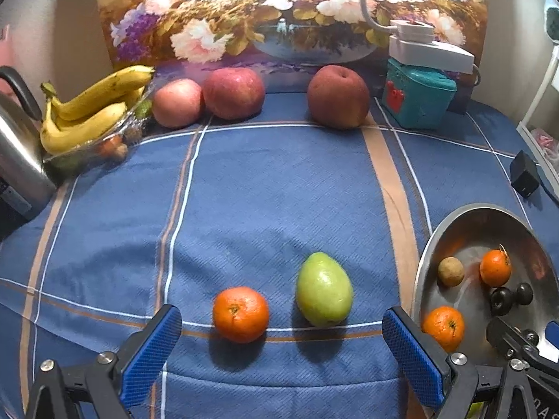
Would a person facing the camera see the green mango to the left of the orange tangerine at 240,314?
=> yes
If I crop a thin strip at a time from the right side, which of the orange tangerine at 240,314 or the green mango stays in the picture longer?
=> the orange tangerine
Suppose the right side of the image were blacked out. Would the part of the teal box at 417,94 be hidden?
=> yes
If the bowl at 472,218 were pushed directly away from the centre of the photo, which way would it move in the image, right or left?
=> right
